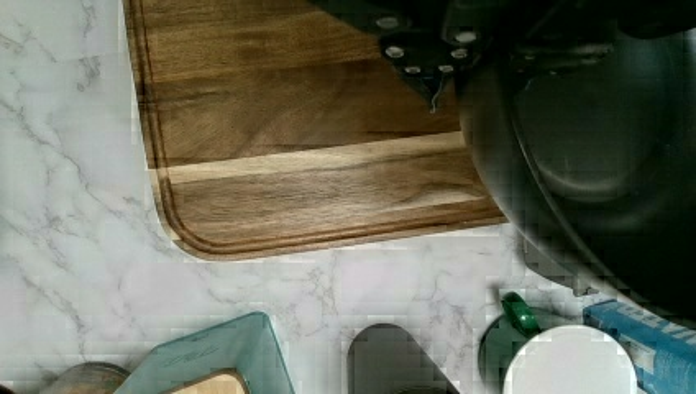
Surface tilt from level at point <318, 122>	1°
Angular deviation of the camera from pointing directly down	5°
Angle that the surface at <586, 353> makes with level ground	1°
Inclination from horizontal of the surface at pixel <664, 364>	79°
